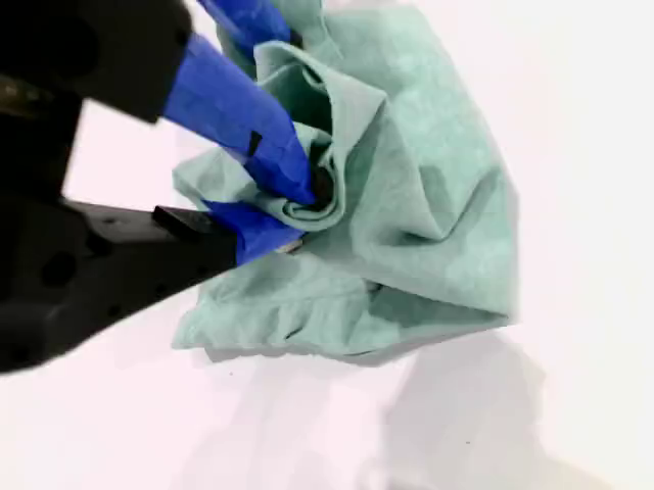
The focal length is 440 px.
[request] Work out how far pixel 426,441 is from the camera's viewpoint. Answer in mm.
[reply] 168 mm.
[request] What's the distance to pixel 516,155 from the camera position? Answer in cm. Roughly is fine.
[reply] 15 cm.
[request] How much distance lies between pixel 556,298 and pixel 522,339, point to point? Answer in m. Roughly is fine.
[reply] 0.02 m.
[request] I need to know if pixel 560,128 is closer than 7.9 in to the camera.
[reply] Yep.
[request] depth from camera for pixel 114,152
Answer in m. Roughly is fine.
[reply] 0.32 m.
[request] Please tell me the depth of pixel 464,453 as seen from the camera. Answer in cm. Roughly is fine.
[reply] 16 cm.
